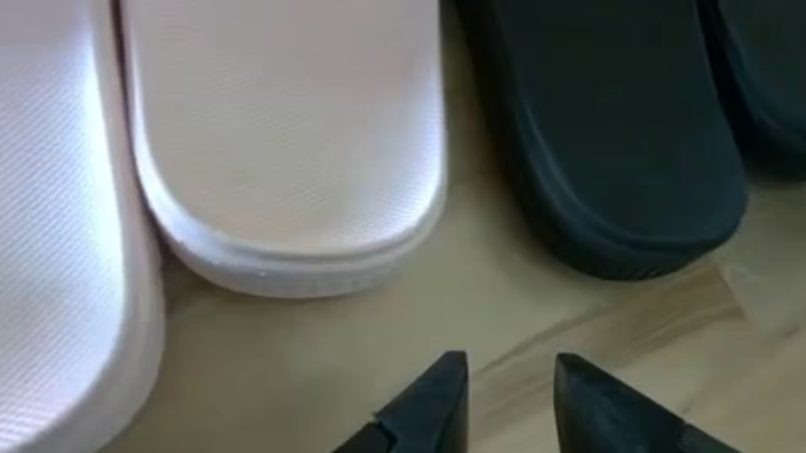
**Question:** Held up as a printed transparency and seen from its reverse side, which side of the black slide at <584, 36> would the pale pink slide at <35, 257> be on, right or left?
[a] left [b] right
**Answer:** b

**Question:** Looking at this photo, which side of the black slide at <584, 36> holds the pale pink slide at <35, 257>, right or left?
[a] right [b] left
**Answer:** b

**Question:** Suppose the image is mirrored top-to-bottom; is the pale pink slide at <35, 257> then positioned lower in it than the black slide at <584, 36>?
[a] yes [b] no
**Answer:** b

